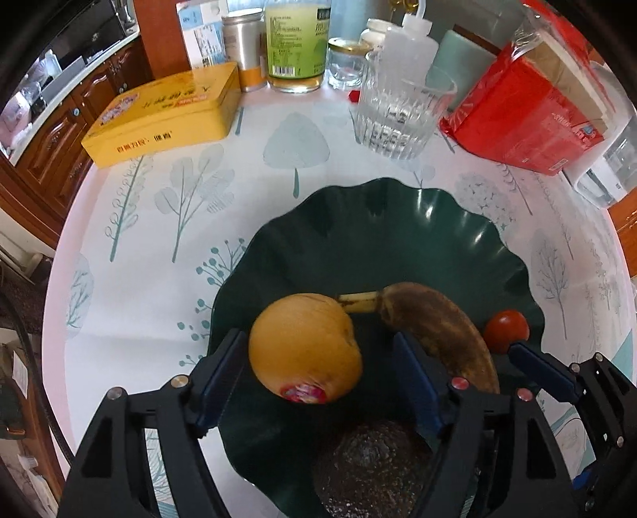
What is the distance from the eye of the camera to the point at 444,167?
21.3 cm

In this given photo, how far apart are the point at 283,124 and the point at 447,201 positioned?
17.3cm

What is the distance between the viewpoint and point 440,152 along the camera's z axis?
221 millimetres

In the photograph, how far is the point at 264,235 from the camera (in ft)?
0.452

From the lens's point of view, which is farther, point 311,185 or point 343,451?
point 311,185

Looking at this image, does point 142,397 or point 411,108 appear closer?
point 142,397

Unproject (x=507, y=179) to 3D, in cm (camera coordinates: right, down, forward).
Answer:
(23.9, -11.4, 22.3)

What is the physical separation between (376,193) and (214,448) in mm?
202

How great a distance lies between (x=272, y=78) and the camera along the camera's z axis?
8.75 inches

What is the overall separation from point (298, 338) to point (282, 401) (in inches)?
2.04

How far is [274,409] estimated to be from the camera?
0.386ft

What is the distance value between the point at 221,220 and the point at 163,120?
12.5 centimetres

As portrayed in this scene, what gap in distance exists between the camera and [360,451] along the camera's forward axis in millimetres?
80

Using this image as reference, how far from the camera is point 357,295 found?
0.446 ft

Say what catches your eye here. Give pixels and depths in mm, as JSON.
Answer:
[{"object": "green plate", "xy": [382, 223], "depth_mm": 162}]

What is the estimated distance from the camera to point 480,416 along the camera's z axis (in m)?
0.053

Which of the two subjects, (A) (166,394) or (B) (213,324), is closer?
(A) (166,394)

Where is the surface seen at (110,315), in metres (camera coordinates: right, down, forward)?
(-0.161, 0.035, 0.138)
